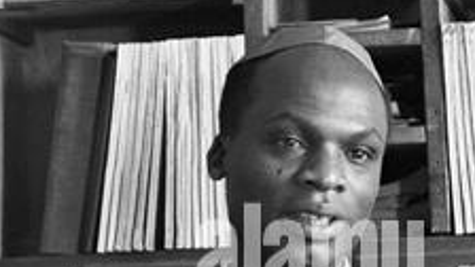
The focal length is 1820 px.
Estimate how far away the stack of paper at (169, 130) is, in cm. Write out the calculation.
Edge pixels: (183, 38), (168, 250)
True size ~ 33.2 cm
Size in pixels = sqrt((183 - 168)**2 + (250 - 38)**2) = 213 px
Distance = focal length * true size / size in pixels = 1820 * 33.2 / 213 = 283.7 cm
